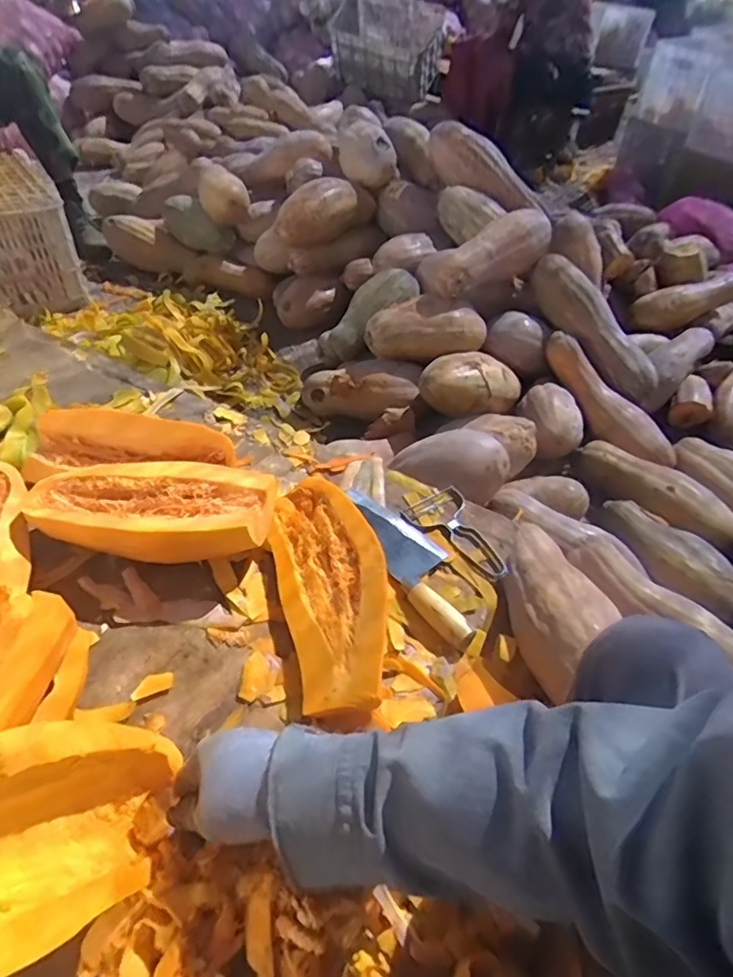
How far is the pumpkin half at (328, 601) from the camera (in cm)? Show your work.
Edge pixels: (311, 476), (361, 724)
Real span across the line of sight ~ 27.2 cm
Apparent span = sqrt((361 - 311)**2 + (724 - 476)**2) = 253 px
Focal length ~ 560 px
Depth = focal length * real span / apparent span = 560 * 27.2 / 253 = 60.2 cm
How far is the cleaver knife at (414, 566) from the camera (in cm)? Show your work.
Edge pixels: (352, 488), (467, 645)
Real span across the line of sight ~ 23.7 cm
Apparent span = sqrt((467 - 352)**2 + (645 - 488)**2) = 195 px
Depth = focal length * real span / apparent span = 560 * 23.7 / 195 = 68.1 cm
